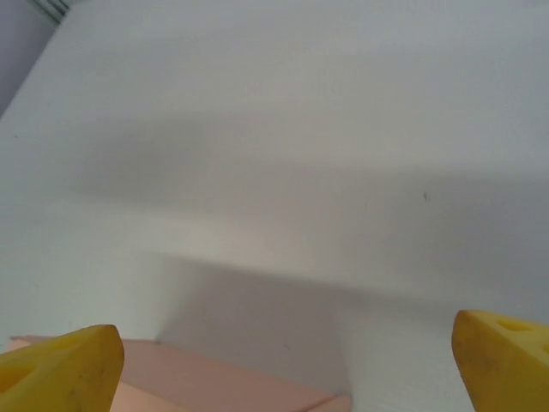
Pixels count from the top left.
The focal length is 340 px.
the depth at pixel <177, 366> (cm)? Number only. 19.9
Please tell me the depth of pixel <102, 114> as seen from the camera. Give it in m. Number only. 0.422
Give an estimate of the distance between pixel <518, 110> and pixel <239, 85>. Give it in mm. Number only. 234
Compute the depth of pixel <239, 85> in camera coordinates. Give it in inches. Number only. 13.1
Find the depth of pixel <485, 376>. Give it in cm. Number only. 8.0
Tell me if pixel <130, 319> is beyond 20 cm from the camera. yep
